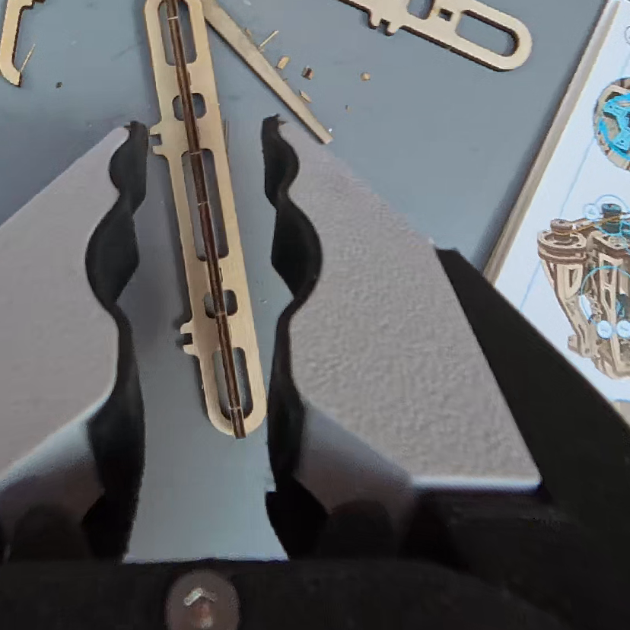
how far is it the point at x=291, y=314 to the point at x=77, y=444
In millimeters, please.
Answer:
32 millimeters
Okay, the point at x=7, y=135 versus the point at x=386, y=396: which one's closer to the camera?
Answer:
the point at x=386, y=396
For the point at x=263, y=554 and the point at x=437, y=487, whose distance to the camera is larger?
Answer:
the point at x=263, y=554
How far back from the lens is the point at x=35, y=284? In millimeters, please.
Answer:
84 millimeters
